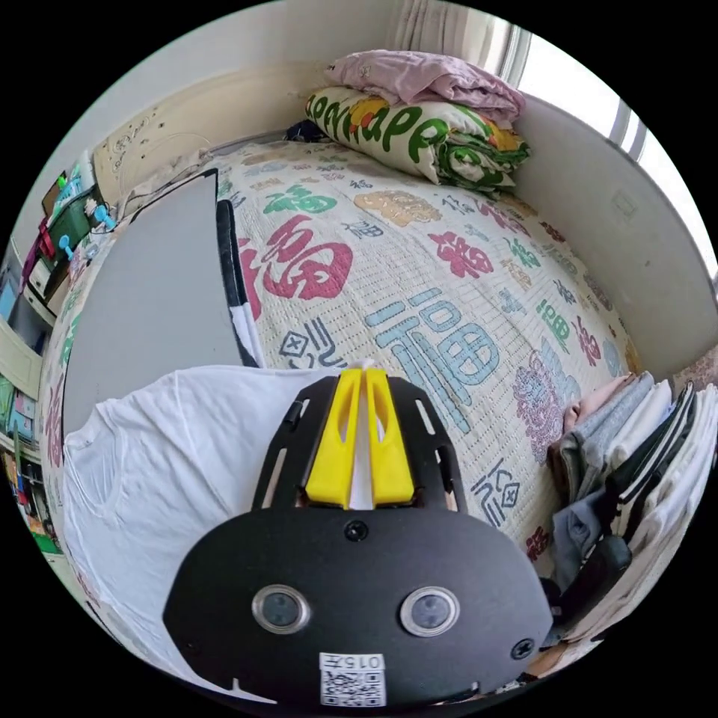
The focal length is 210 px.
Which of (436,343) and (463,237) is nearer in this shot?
(436,343)

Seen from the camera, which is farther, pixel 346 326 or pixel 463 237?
pixel 463 237

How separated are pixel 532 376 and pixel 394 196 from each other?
0.608m

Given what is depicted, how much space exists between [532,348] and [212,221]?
2.567ft

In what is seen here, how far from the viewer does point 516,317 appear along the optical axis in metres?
0.350

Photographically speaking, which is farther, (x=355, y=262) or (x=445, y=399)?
(x=355, y=262)

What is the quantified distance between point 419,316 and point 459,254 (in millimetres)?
239

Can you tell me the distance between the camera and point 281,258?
0.339m

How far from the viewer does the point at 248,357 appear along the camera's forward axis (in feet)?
0.809

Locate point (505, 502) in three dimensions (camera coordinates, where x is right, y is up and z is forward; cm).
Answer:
(20.0, -18.6, 21.3)

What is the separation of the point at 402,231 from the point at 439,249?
9.3 centimetres

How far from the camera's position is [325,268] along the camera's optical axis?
33.6 cm

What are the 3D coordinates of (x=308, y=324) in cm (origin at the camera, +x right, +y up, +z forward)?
(-7.3, 5.9, 28.5)

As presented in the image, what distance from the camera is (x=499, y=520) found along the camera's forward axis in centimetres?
20.3

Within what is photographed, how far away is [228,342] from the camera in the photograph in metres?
0.248

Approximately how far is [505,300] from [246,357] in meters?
0.482

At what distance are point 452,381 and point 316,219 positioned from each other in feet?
1.455

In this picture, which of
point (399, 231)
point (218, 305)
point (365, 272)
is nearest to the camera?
point (218, 305)

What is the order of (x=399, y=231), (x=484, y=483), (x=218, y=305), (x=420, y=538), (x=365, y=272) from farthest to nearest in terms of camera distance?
1. (x=399, y=231)
2. (x=365, y=272)
3. (x=218, y=305)
4. (x=484, y=483)
5. (x=420, y=538)

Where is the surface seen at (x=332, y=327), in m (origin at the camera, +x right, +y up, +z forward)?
(-0.040, 0.055, 0.288)

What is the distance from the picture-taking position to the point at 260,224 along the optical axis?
387mm

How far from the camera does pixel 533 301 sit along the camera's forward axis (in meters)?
0.387

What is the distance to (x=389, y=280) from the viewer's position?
13.36 inches
